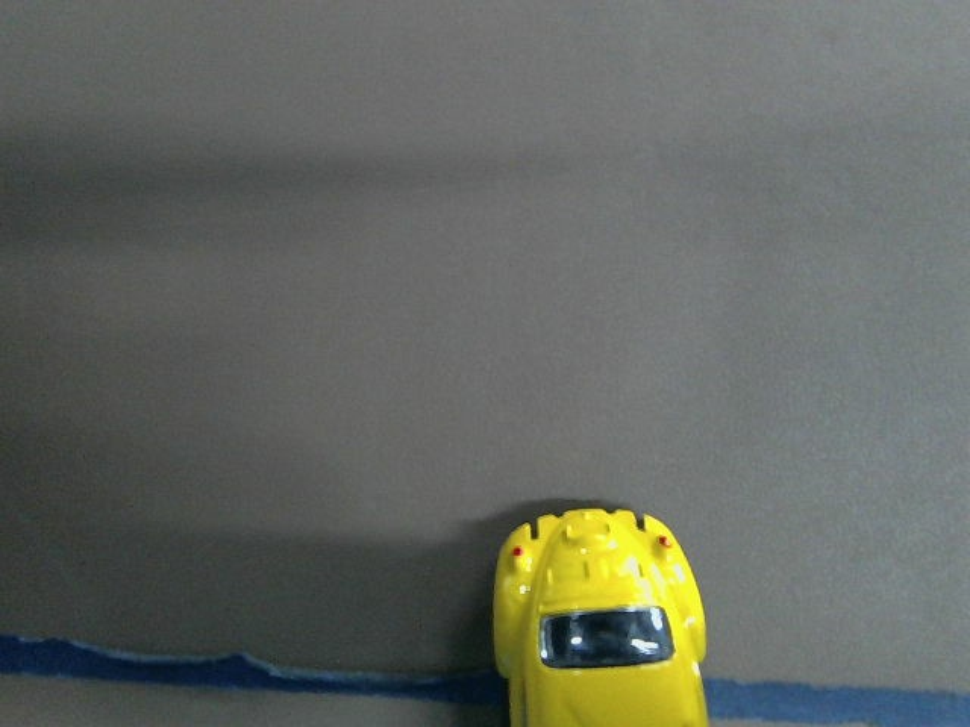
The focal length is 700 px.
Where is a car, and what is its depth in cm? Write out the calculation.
Pixel: (597, 609)
Edges: (493, 617), (704, 617)
Apparent size = 704 − 493 = 211 px
Physical size ≈ 4.5 cm
Depth = focal length × physical size ÷ apparent size = 700 × 4.5 ÷ 211 = 14.9 cm
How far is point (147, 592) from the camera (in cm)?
17.9
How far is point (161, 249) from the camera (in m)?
0.181
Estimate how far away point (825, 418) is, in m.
0.172
